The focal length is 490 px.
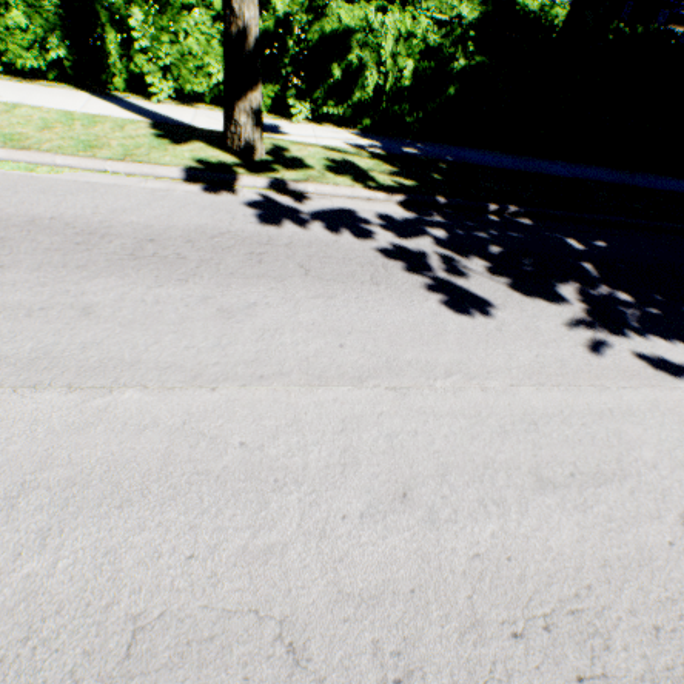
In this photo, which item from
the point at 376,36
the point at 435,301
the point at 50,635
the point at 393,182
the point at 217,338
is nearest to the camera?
the point at 50,635

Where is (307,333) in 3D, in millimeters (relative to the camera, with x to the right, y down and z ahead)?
(-341, -79, 5154)

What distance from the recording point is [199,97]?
10.1 m

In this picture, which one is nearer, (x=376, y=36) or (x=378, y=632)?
(x=378, y=632)

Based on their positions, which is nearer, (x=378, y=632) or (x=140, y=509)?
(x=378, y=632)

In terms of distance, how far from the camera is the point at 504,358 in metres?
5.32

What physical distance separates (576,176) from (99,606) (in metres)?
11.6

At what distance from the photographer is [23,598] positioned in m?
2.90

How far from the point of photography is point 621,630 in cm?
313

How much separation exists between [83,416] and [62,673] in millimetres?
1827

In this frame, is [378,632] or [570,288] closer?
[378,632]

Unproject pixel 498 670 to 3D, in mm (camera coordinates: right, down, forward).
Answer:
(956, 2004, 2864)

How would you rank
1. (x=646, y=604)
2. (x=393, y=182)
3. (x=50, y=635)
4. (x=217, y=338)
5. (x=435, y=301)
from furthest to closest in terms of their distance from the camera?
(x=393, y=182)
(x=435, y=301)
(x=217, y=338)
(x=646, y=604)
(x=50, y=635)

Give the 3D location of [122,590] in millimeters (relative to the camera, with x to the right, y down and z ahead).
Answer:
(-1293, 1484, 2988)

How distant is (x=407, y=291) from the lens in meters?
6.09

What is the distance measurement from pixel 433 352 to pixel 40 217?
4860 millimetres

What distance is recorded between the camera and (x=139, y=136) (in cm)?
835

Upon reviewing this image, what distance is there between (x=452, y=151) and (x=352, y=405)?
8.11 m

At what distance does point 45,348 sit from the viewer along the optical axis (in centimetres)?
447

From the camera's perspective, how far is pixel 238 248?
6284 mm

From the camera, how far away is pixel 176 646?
2.79 metres

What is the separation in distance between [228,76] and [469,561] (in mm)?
7451

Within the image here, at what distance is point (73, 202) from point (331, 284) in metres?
3.48
